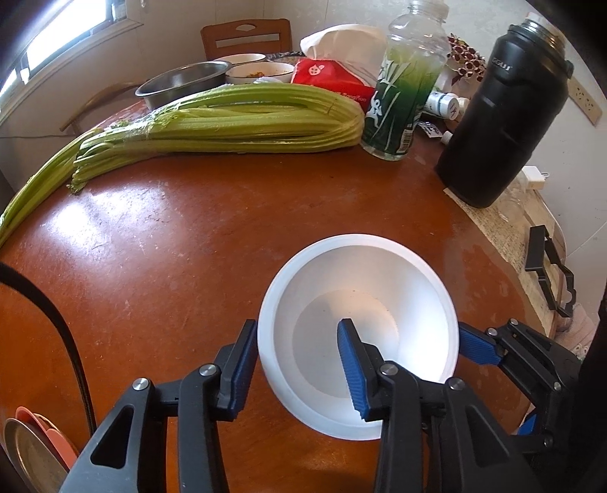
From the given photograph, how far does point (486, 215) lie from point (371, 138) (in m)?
0.187

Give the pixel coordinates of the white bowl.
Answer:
(373, 320)

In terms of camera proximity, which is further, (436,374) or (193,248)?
(193,248)

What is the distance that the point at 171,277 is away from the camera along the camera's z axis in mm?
164

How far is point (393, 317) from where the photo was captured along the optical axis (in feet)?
0.483

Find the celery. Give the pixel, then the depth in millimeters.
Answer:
(228, 121), 194 millimeters

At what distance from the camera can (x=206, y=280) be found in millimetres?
167

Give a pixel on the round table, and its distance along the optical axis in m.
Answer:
[182, 243], 0.179 m

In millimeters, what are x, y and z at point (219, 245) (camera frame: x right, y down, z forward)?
(-67, -16, 181)

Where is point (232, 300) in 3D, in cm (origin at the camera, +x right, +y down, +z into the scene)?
(-5.0, 2.5, 16.2)

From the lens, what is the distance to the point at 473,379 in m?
0.143

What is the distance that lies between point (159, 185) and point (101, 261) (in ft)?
0.333

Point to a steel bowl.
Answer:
(182, 82)

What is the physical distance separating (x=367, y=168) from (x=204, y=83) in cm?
26.2

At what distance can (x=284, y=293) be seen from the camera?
0.113 m

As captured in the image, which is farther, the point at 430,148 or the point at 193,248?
the point at 430,148

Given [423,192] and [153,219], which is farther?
[423,192]

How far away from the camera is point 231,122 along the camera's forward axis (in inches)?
7.65

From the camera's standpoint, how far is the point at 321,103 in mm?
199

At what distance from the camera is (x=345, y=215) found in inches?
8.13

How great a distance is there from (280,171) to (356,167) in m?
0.086
